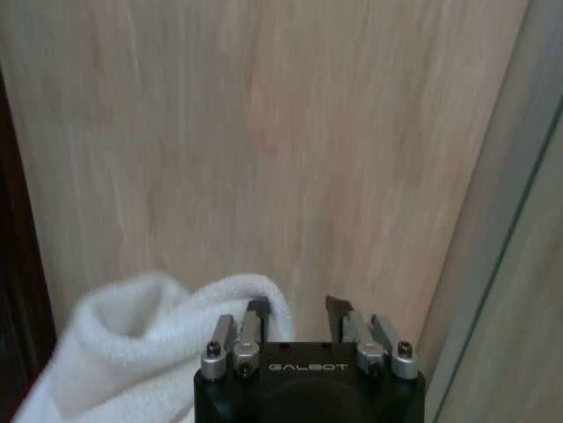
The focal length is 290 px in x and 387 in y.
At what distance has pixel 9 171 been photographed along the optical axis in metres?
0.276

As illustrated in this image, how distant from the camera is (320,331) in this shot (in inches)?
14.32

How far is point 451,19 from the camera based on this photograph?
25.3 centimetres
